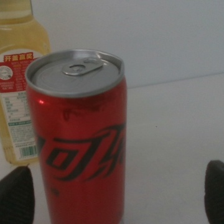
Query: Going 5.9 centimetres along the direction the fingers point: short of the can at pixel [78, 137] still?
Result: No
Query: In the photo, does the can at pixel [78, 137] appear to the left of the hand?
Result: Yes
